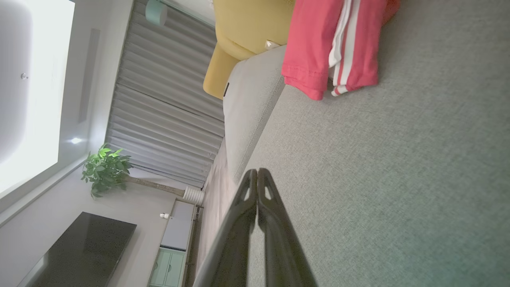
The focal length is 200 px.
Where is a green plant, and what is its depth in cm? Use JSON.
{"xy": [106, 166], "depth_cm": 304.4}
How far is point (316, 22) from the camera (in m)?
0.20
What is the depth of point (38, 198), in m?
2.51
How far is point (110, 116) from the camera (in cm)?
354.3
